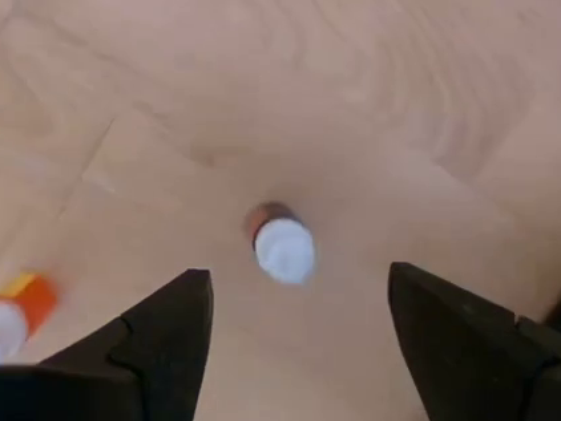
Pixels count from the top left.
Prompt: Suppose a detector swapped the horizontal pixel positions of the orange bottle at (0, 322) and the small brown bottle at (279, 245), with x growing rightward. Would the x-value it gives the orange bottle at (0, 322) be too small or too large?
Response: Too large

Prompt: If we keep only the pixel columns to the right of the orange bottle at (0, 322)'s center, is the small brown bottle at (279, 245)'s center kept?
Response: Yes

